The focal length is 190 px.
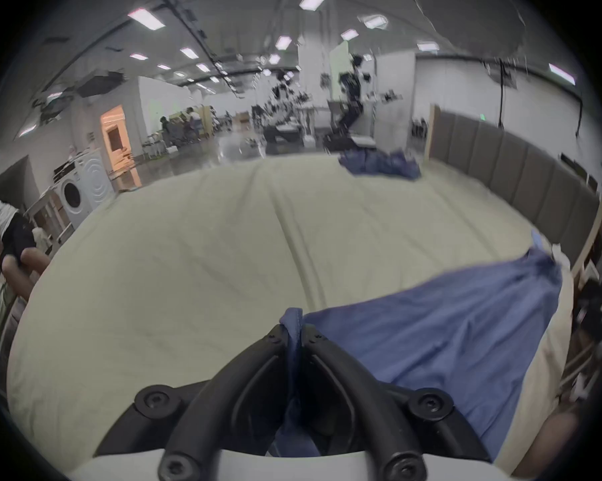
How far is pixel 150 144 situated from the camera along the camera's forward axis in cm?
425.9

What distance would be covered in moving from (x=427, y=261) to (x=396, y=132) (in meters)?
3.056

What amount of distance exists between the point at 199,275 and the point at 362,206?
370 millimetres

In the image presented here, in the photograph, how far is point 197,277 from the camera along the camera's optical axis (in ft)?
0.840

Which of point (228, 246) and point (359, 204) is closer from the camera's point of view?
point (228, 246)

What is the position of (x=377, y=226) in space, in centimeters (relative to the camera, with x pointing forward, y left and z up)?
(36.2, -15.5, 2.8)

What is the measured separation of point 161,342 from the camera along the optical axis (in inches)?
6.66

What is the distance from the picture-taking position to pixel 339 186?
1.712 feet

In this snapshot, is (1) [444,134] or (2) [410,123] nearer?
(1) [444,134]

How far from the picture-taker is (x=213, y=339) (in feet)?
0.598

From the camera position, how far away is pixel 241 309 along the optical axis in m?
0.218

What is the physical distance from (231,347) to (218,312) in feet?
0.172

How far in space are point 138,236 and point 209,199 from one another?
214 mm

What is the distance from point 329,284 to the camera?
0.820 ft

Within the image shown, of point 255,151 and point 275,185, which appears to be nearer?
point 275,185

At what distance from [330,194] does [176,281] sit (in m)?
0.400

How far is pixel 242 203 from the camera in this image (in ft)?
1.451

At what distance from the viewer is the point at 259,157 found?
9.076 ft

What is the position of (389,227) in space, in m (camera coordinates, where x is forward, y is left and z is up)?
(0.361, -0.181, 0.028)

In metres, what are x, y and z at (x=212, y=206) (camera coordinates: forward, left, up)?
(0.442, 0.223, 0.088)

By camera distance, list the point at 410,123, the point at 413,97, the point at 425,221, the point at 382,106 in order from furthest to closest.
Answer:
the point at 382,106 → the point at 410,123 → the point at 413,97 → the point at 425,221

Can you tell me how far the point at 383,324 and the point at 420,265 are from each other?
0.148m

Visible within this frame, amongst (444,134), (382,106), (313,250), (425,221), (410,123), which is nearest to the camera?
(313,250)
